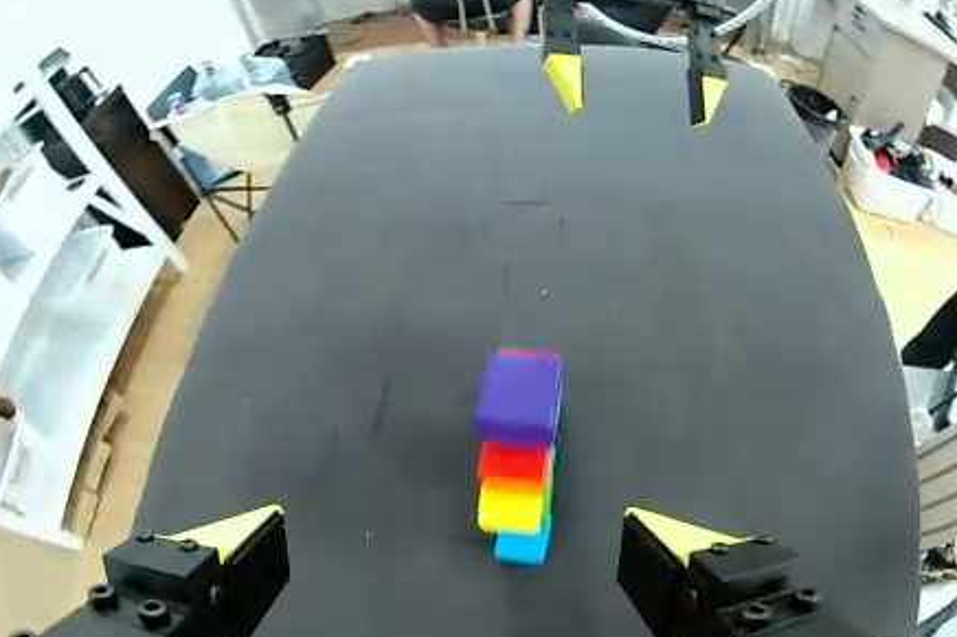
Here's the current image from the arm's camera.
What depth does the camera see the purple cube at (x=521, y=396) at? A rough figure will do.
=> About 0.20m.
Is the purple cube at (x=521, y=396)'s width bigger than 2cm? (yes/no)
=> yes
